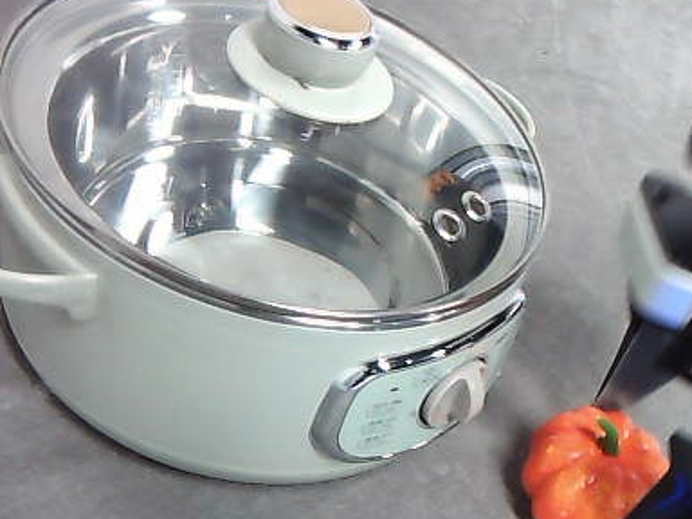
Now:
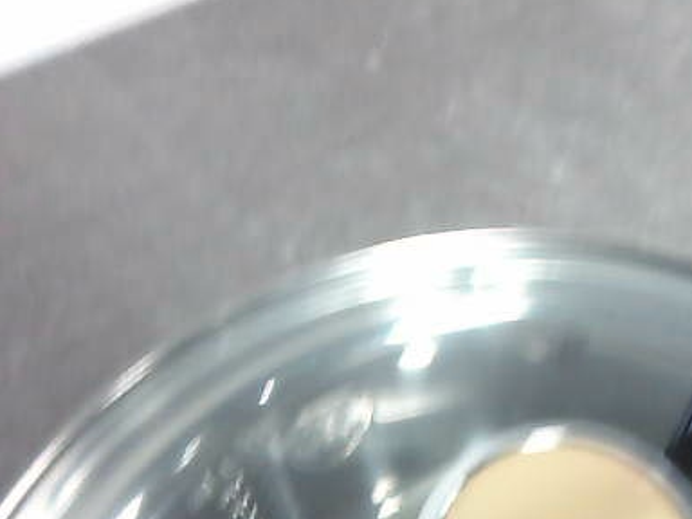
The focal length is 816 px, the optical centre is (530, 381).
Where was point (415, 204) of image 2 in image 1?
hidden
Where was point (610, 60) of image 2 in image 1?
[443, 14]
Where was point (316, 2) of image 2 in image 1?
out of view
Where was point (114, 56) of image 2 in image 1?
out of view
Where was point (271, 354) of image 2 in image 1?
out of view
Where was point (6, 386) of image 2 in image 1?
out of view
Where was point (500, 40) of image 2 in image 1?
out of view
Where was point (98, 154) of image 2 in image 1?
out of view
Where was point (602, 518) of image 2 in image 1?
[344, 17]
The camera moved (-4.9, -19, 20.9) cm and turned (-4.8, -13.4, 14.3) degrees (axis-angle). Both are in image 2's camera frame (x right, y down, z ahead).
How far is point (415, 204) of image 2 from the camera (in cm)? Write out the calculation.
Same point in image 1: hidden, so can't triangulate
Depth ≈ 45.7 cm
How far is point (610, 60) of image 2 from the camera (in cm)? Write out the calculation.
Same point in image 1: (443, 14)
Lens distortion: small
With the camera's turn undone = (443, 14) rotated by (4.8, 13.4, -14.3) degrees = (533, -56)
Shift in y = -56 - 60 = -116 px
Pixels from centre = -56 - 381 = -437 px
Depth = (focal length * move down - pixels from centre * move ahead) / shift = (816 * (-19) - (-437) * 20.9) / (-116) = (-15504 - (-9133.3)) / (-116) = -6370.7 / (-116) = 54.9 cm
